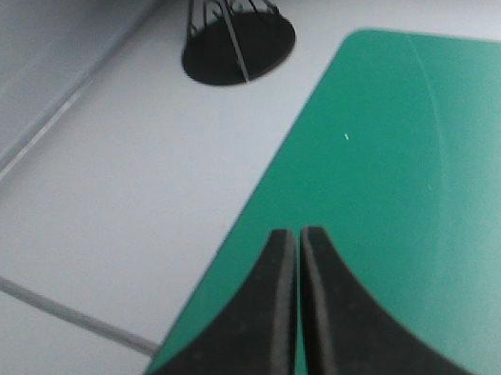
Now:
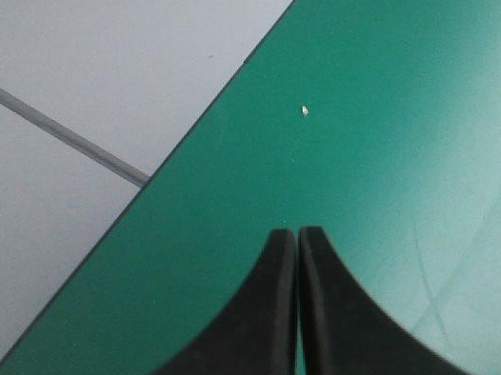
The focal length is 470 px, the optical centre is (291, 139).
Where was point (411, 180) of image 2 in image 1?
hidden
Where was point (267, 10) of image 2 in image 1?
[231, 212]
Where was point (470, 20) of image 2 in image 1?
[379, 191]
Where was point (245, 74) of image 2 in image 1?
[219, 266]
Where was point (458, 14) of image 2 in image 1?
[371, 188]
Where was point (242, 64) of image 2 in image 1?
[217, 258]
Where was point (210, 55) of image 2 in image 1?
[193, 256]
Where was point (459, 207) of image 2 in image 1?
hidden
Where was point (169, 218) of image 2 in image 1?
out of view
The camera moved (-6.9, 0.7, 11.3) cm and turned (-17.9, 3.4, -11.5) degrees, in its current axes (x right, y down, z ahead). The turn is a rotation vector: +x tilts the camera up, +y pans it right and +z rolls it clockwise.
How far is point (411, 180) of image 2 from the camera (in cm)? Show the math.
Match in image 1: hidden, so can't triangulate
Depth by eye ≈ 30.0 cm
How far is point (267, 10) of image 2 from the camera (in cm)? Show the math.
Match in image 1: (231, 212)
Lens distortion: small
With the camera's turn undone = (231, 212) rotated by (17.9, -3.4, 11.5) degrees = (203, 48)
Parallax in x = 203 - 267 = -64 px
Pixels from centre = 203 - 291 = -88 px
Depth = (focal length · move right - pixels from centre · move ahead) / parallax = (470 · (-6.9) - (-88) · 11.3) / (-64) = (-3243 - (-994.4)) / (-64) = -2248.6 / (-64) = 35.1 cm
